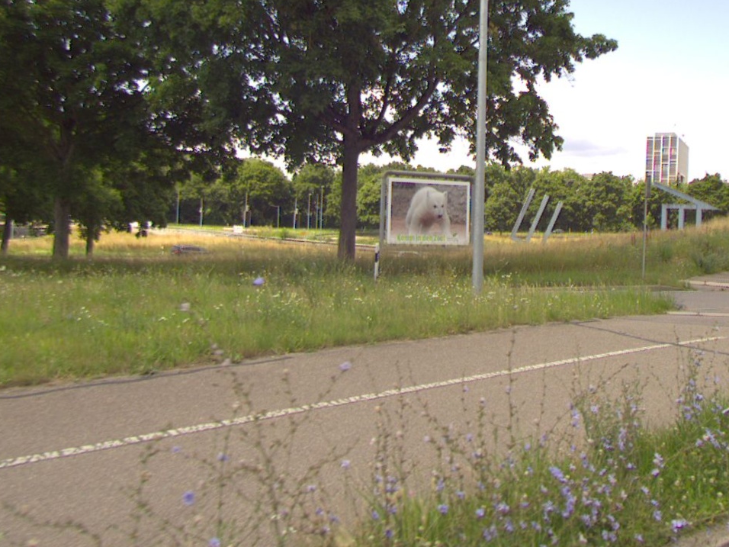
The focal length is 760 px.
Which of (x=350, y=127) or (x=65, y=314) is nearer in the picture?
(x=65, y=314)

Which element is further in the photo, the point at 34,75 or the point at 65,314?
the point at 34,75

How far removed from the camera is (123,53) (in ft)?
77.0

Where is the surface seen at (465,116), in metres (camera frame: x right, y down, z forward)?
(3.03, -4.52, 22.21)

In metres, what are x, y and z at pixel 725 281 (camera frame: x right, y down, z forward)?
(10.35, 0.22, 21.17)

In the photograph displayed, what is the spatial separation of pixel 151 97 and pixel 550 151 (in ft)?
39.5

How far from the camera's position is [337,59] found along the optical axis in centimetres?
1836

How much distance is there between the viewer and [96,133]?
87.7ft

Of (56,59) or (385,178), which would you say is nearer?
(56,59)

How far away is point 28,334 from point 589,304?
6.92 meters

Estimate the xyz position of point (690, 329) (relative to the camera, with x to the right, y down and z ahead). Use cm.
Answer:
(386, 64, 878)

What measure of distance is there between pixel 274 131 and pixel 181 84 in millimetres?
3774

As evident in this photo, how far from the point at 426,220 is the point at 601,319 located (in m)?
51.2

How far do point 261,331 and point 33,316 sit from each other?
271 cm

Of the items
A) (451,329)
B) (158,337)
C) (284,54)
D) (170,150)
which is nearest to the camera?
(158,337)

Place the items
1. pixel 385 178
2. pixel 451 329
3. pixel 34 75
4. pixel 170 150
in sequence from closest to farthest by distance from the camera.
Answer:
pixel 451 329 → pixel 34 75 → pixel 170 150 → pixel 385 178

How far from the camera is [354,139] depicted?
2368 cm

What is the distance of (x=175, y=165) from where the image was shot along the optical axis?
31.3m

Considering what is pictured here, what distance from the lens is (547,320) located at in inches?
351

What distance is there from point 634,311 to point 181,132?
750 inches

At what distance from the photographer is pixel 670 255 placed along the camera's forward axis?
2502cm

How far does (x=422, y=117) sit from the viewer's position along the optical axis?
78.7 ft

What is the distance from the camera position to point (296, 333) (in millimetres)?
7177
